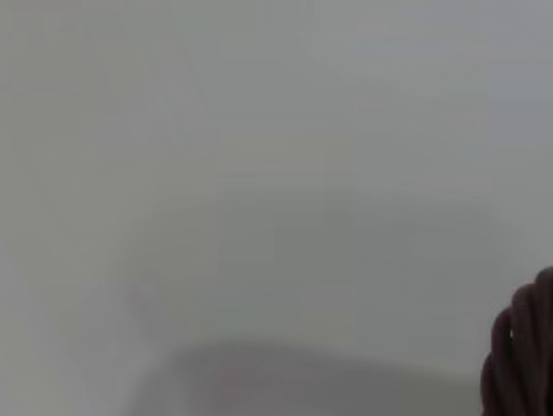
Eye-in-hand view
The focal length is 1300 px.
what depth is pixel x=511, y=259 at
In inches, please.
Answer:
Around 12.2 inches.
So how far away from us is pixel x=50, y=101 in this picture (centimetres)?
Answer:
31.5 centimetres.
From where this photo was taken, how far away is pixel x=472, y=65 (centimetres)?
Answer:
It's 34.9 centimetres away.
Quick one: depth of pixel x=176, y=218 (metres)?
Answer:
0.303 metres.
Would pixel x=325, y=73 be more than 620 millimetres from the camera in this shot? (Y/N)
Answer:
N
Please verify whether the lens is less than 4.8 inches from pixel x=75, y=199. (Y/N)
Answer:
N
